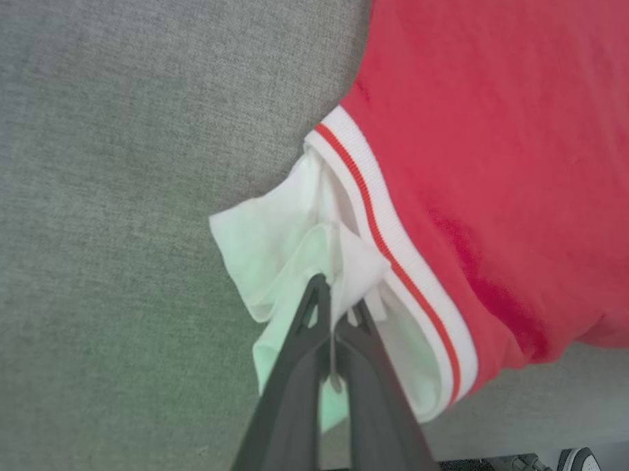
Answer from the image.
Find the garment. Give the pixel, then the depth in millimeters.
[544, 162], 176 millimeters

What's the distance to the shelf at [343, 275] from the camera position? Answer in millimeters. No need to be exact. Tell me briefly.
I don't see any shelf in this image.

